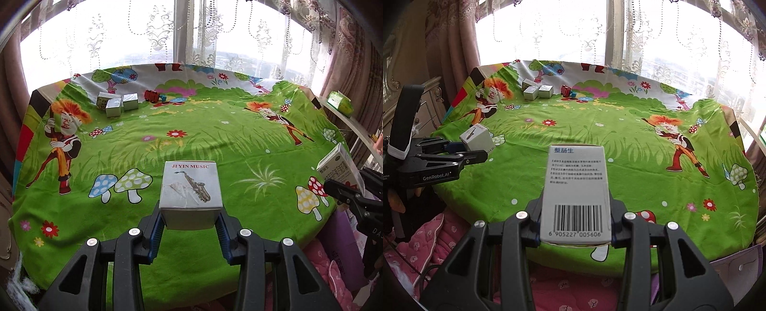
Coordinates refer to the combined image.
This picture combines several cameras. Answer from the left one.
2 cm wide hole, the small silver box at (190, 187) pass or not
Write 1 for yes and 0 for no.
0
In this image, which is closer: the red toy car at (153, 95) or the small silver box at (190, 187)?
Of the red toy car at (153, 95) and the small silver box at (190, 187), nearest the camera position is the small silver box.
